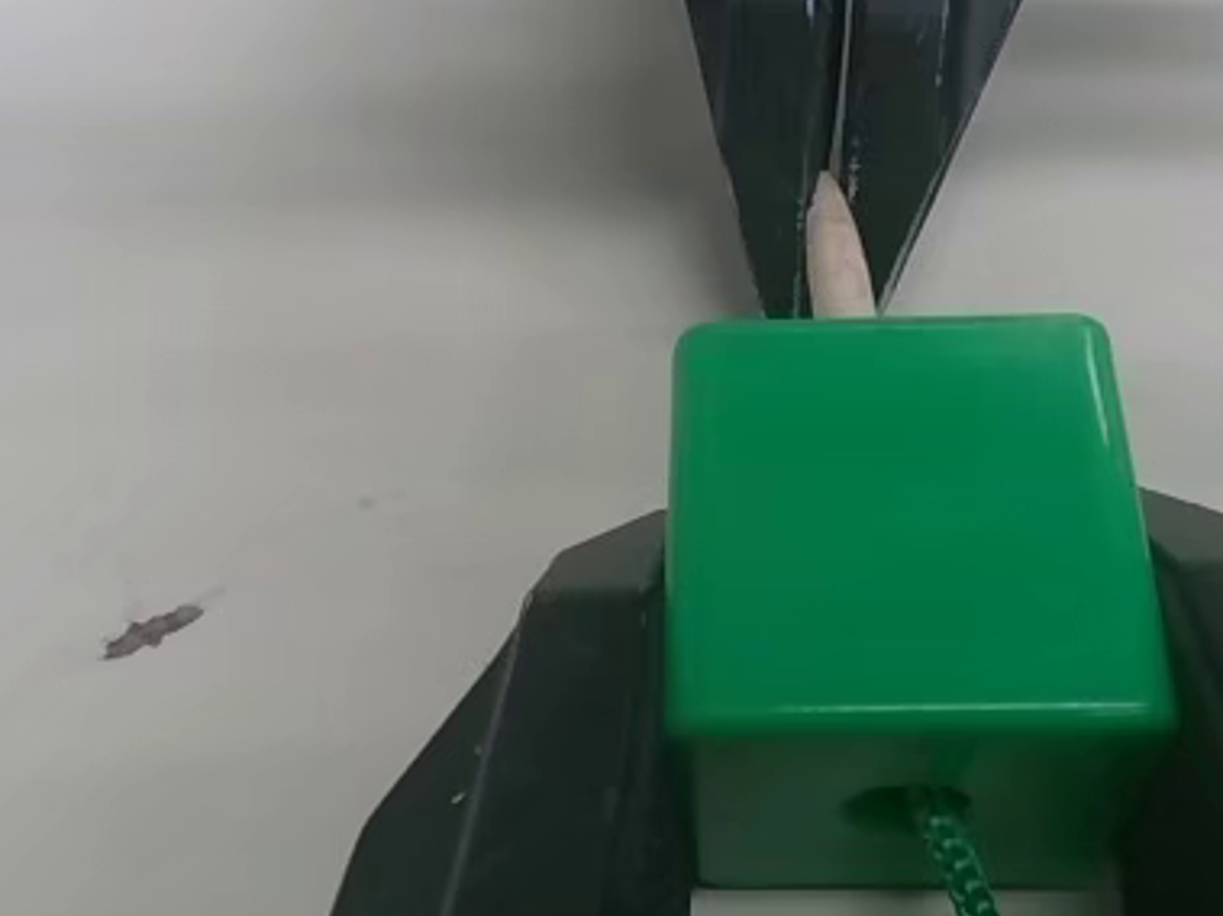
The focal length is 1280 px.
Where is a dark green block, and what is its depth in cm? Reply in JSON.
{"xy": [914, 572], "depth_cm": 7.3}
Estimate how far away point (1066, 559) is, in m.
0.07
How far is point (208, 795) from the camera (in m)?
0.09
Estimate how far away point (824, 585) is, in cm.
7.2
